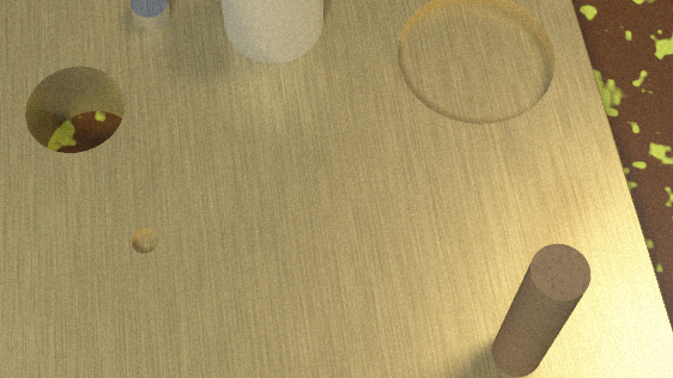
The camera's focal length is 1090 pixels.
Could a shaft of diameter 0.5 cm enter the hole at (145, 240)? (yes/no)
Yes
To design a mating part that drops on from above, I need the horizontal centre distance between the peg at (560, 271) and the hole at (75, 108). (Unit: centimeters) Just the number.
13.7
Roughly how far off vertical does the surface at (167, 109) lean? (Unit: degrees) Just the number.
90
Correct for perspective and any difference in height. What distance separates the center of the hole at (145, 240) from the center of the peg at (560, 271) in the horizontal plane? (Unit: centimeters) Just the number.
10.0
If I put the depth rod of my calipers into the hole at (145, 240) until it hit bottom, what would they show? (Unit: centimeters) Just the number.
0.4
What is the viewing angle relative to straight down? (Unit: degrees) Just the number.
25
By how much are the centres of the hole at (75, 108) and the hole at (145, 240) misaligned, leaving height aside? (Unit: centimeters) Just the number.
4.6
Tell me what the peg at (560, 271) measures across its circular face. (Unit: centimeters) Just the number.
1.2
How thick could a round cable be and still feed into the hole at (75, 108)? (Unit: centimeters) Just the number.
2.8
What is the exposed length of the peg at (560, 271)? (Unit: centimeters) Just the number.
5.7
